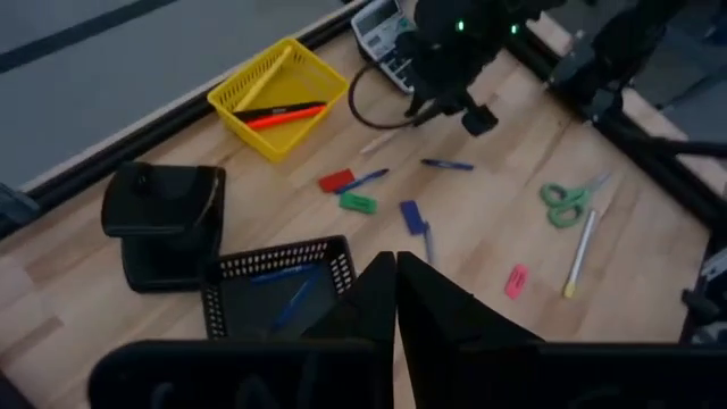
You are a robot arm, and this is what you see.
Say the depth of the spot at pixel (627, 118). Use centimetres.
71.8cm.
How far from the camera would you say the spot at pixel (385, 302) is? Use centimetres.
7.2cm.
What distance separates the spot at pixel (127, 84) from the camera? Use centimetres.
134.9cm.
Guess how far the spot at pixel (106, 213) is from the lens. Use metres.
0.299m.
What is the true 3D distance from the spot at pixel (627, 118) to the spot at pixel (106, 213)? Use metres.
0.860m.
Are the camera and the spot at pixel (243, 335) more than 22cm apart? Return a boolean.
True
